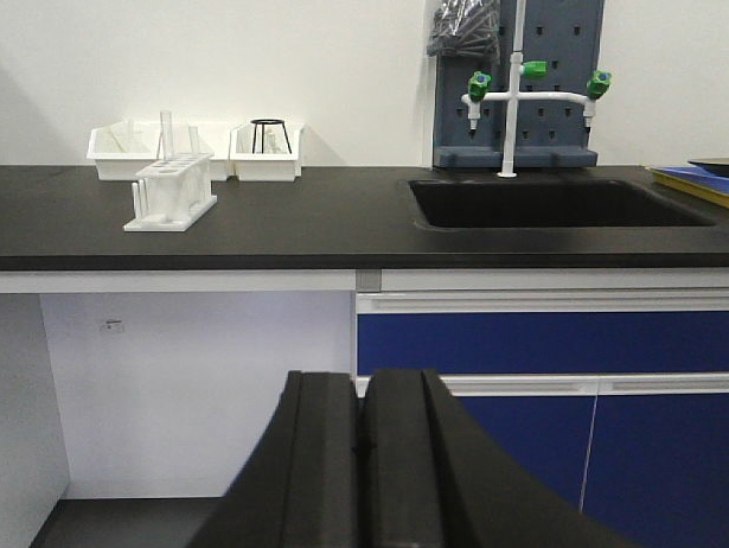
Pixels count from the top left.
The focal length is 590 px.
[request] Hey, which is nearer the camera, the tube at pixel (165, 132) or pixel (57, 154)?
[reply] the tube at pixel (165, 132)
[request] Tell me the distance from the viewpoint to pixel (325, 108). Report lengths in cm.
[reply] about 152.2 centimeters
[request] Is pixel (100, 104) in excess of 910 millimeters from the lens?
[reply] yes
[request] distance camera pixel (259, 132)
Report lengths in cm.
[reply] about 143.0 centimeters
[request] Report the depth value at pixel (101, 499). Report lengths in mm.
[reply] about 1458 millimeters
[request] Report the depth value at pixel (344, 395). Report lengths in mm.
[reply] about 105 millimeters
